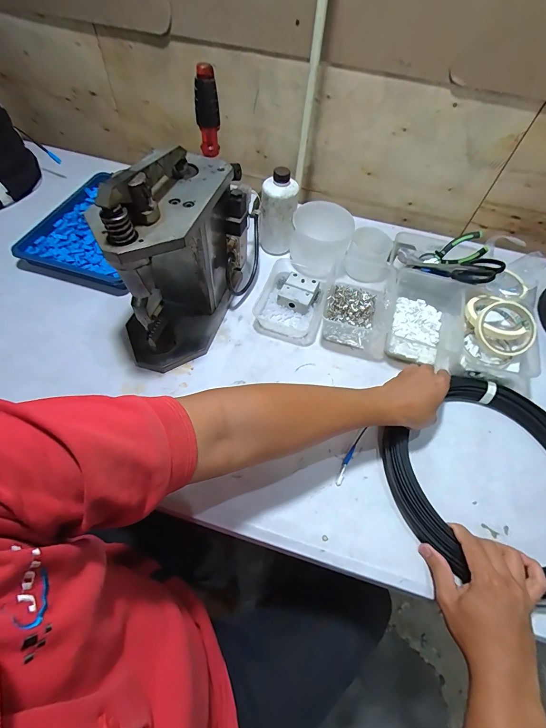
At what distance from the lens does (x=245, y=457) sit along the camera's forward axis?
33.0 centimetres

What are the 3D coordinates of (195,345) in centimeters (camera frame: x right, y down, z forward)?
(-13.3, -3.1, 54.7)

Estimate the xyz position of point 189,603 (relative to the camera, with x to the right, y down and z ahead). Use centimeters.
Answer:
(-12.2, 34.9, 46.7)

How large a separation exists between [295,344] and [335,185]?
53.8 cm

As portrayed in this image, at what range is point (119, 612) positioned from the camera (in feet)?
0.948

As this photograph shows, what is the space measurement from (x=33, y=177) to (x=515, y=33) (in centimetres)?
98.9

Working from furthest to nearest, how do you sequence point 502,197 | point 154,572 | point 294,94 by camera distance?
point 502,197
point 294,94
point 154,572

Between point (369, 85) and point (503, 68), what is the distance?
247 mm

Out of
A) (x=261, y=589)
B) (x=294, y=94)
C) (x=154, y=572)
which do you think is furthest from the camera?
(x=261, y=589)

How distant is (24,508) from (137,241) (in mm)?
294

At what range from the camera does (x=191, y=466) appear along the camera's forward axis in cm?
28.4

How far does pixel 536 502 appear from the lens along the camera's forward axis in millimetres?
452

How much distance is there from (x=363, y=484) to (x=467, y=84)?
797 millimetres

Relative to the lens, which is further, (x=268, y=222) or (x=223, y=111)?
(x=223, y=111)

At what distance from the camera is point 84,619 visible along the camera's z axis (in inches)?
8.28

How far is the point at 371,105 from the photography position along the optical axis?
71.0cm

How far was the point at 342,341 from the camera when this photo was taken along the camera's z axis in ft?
1.940

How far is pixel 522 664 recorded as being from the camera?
30.6 centimetres

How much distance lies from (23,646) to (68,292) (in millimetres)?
586

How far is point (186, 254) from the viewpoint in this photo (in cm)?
49.1

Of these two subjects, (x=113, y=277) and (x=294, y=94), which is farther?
(x=294, y=94)

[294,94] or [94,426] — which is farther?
[294,94]

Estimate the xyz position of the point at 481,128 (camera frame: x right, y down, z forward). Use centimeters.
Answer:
(44.5, -50.3, 68.5)
